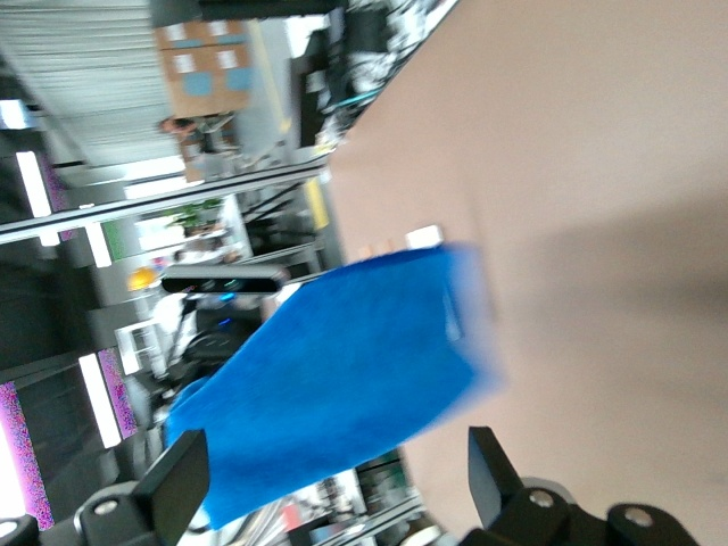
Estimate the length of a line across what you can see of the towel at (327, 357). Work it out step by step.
Actual size: about 10.1 cm
Edges: (295, 293), (376, 456)
Size in pixels = sqrt((376 - 295)^2 + (456 - 293)^2) = 182 px
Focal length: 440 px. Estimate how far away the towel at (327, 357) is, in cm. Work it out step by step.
Depth = focal length * actual size / size in pixels = 440 * 10.1 / 182 = 24.4 cm
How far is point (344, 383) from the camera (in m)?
0.243
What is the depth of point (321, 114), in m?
1.193
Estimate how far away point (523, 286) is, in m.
0.698
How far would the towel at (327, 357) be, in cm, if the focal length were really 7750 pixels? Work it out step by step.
Depth = focal length * actual size / size in pixels = 7750 * 10.1 / 182 = 430.1 cm
